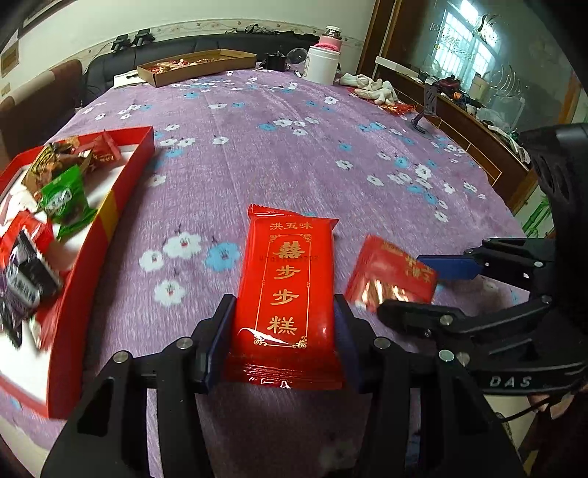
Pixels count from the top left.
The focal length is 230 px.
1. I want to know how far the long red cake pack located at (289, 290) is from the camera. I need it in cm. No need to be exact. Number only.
11
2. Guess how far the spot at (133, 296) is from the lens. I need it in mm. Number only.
113
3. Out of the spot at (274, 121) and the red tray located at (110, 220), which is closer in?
red tray located at (110, 220)
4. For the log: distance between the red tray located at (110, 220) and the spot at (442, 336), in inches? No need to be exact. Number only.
8
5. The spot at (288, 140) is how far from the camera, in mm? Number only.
255
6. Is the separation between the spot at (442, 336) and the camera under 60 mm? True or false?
False.
